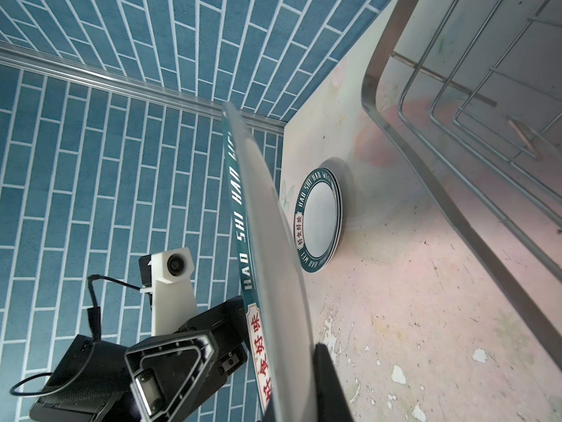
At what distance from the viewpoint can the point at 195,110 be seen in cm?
72.7

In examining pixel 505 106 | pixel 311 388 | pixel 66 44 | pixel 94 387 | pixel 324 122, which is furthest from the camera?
pixel 66 44

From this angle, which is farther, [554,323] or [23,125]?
[23,125]

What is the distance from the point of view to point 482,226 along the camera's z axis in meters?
0.19

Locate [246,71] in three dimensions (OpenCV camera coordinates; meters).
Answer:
(-0.076, -0.303, 0.578)

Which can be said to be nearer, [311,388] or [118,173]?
[311,388]

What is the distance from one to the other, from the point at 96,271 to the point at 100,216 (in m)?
0.13

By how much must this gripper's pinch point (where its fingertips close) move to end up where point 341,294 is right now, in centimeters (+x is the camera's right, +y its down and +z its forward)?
(9.1, 7.2, 27.9)

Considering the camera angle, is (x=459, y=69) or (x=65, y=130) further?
(x=65, y=130)

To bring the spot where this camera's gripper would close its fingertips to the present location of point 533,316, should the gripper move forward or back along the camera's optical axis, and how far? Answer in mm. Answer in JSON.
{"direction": "forward", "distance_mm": 56}

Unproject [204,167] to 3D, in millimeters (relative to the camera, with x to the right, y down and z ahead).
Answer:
(-220, -118, 729)

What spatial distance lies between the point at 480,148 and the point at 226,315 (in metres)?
0.28

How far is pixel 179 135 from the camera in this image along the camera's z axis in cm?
71.6

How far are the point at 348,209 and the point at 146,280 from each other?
282 mm

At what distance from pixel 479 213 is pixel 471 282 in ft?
0.19

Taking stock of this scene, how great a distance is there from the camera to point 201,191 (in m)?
0.72

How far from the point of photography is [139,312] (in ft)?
2.12

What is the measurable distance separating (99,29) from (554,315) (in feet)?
2.50

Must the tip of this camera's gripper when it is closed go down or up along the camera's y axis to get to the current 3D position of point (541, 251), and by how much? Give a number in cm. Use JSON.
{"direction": "up", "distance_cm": 2.8}

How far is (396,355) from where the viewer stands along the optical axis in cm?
25.6

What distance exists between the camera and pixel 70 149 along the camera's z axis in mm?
634

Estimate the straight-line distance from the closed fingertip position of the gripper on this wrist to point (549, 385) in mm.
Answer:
184

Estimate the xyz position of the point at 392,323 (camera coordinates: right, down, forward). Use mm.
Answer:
(133, 125, 266)

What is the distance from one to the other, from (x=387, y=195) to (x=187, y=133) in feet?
2.02

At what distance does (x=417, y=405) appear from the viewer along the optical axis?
224mm

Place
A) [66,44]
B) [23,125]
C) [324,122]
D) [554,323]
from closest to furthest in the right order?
[554,323], [324,122], [66,44], [23,125]

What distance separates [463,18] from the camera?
0.23 m
